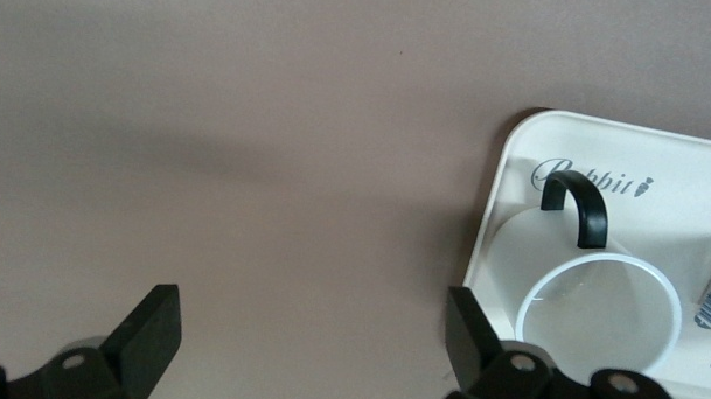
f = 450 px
For alignment with the tray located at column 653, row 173, how should the TCP move sideways and vertically in the tool frame? A rough figure will do.
=> Right: 24 cm and up: 2 cm.
distance gripper fingertips→the cup? A rough figure will do.
=> 27 cm.
Tell me the along-axis distance from the gripper's tips to the tray. A rough figure will do.
=> 16 cm.
